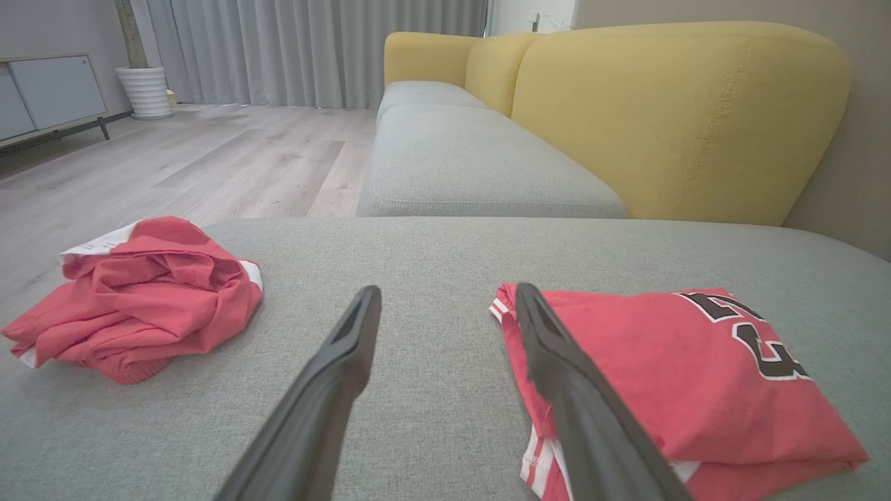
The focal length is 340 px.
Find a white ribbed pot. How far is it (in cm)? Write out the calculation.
Position in the image: (143, 81)
Edges: (127, 95), (166, 88)
Size in the image = √((166 - 127)² + (95 - 88)²) = 40 px
Physical size ≈ 28.1 cm
Distance from the camera = focal length · physical size / size in the image = 340 · 28.1 / 40 = 238.8 cm
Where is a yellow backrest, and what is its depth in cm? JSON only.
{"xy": [691, 108], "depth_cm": 61.1}
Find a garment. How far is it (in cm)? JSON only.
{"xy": [159, 298], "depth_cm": 23.2}
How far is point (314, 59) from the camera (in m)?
3.22
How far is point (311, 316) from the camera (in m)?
0.29
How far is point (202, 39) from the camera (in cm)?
303.6
